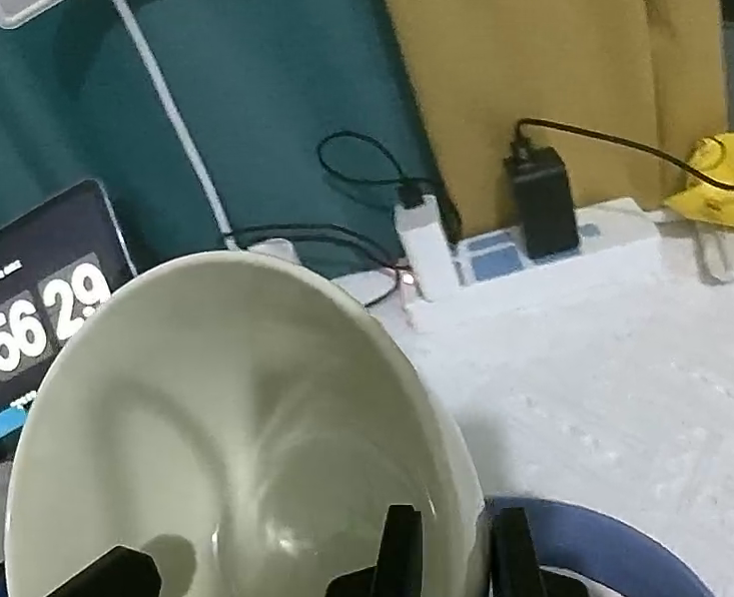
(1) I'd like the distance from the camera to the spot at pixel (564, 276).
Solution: 16.1 inches
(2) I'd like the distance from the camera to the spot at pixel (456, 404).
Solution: 14.5 inches
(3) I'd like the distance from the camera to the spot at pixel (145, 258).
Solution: 20.4 inches
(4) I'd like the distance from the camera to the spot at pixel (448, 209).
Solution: 19.0 inches
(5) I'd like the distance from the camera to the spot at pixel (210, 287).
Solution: 5.7 inches
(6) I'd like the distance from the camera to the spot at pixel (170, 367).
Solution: 6.2 inches
